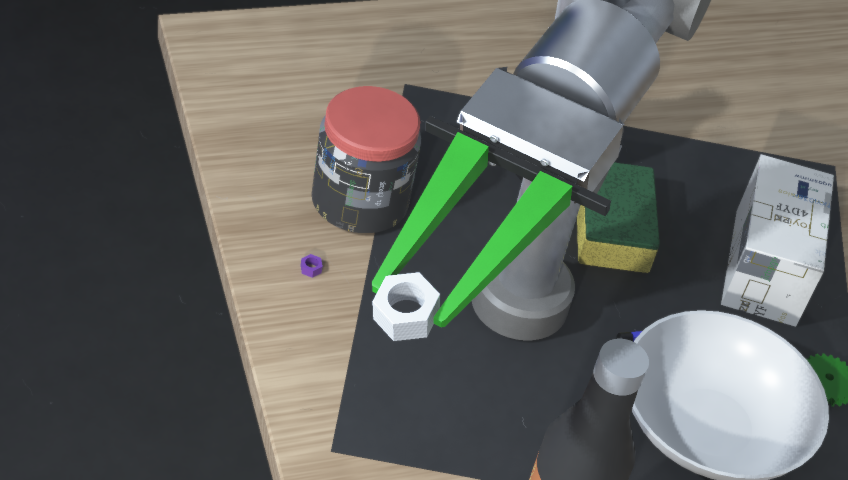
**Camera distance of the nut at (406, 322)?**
I'd estimate 32.1 in.

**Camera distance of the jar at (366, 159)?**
I'd estimate 47.1 in.

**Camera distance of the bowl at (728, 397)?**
I'd estimate 46.9 in.

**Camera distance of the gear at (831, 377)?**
I'd estimate 48.1 in.

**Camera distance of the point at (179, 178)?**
I'd estimate 99.7 in.

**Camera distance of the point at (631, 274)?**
I'd estimate 50.1 in.

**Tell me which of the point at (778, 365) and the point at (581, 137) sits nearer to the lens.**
The point at (581, 137), by the look of it.

